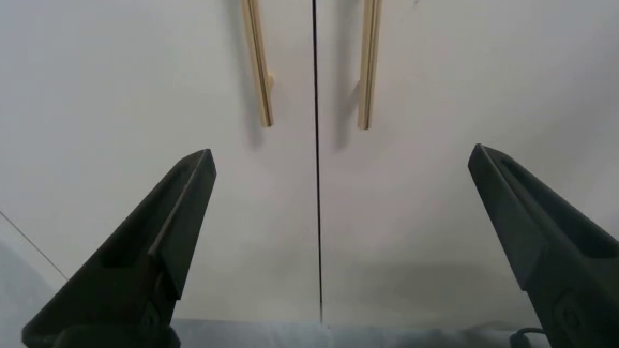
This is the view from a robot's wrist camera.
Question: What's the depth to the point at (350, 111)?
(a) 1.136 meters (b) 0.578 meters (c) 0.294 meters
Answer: (c) 0.294 meters

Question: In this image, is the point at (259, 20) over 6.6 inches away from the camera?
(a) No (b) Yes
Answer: (b) Yes

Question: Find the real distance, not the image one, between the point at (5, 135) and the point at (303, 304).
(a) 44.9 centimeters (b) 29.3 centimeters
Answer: (a) 44.9 centimeters

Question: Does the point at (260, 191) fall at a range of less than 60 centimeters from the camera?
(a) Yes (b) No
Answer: (a) Yes

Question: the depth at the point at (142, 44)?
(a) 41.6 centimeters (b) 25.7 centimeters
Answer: (b) 25.7 centimeters

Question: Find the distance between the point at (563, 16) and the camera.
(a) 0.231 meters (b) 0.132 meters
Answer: (a) 0.231 meters

